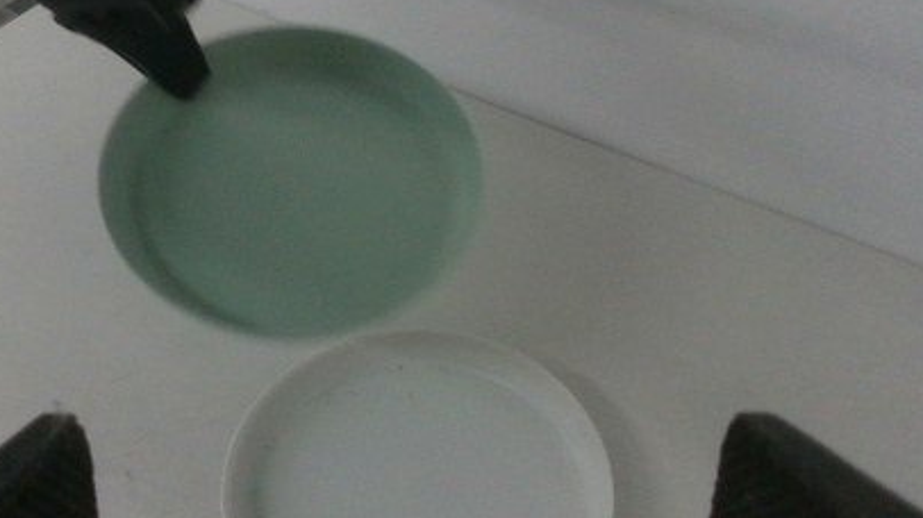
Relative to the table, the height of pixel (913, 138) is 0.09 meters.
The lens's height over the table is 0.47 meters.
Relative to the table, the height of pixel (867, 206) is 0.03 meters.
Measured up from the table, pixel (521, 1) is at 0.08 meters.
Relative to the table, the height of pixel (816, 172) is 0.04 meters.
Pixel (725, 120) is 0.05 meters above the table.
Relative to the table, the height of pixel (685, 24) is 0.11 meters.
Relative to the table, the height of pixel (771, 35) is 0.12 meters.
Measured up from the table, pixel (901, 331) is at 0.00 meters.
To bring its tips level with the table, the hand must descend 0.36 meters.
